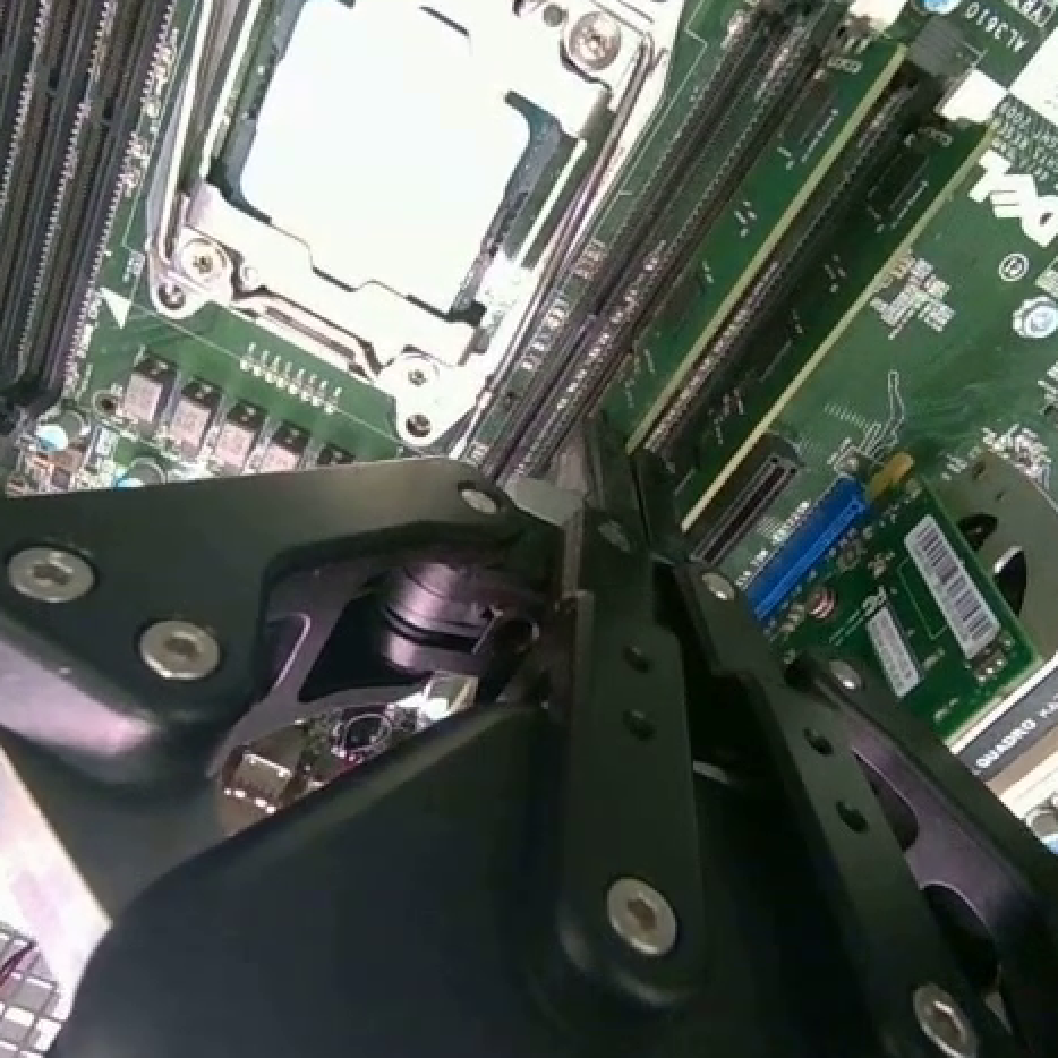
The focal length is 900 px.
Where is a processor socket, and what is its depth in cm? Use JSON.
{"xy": [420, 143], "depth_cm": 15.7}
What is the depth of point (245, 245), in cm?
16.8
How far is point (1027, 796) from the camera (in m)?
0.217
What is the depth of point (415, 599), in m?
0.113
